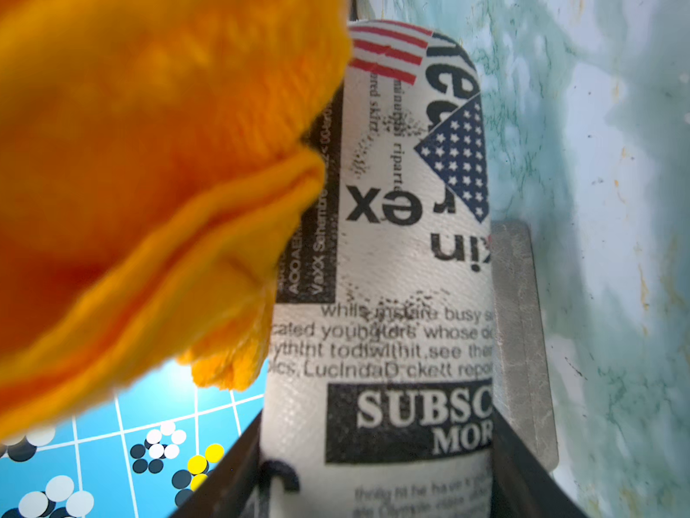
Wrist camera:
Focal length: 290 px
- camera depth of the newsprint-patterned case near (394, 268) (inches): 2.7
- less depth (the cloth near (102, 201) vs the surface at (688, 290)): cloth near (102, 201)
- the surface at (474, 289) camera depth (inches): 2.7
- which nearer the surface at (555, 71) vs the surface at (392, 402): surface at (392, 402)
- depth to the surface at (408, 71) (inches): 3.0
- the surface at (451, 89) depth estimate (inches): 3.0
